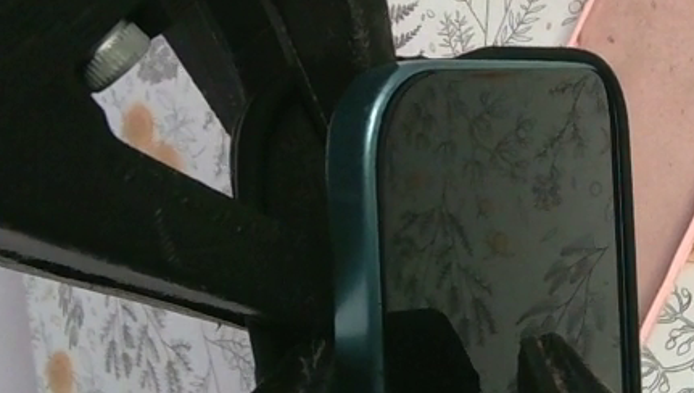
the spot at pixel <528, 18> depth value: 30.2 cm.
greater camera distance (the spot at pixel <165, 355>, the spot at pixel <242, 52>): The spot at pixel <165, 355>.
closest between the spot at pixel <580, 173> and the spot at pixel <55, 115>: The spot at pixel <55, 115>.
the spot at pixel <506, 385> distance from lens: 10.4 cm.
depth at the spot at pixel <691, 95>: 25.8 cm.
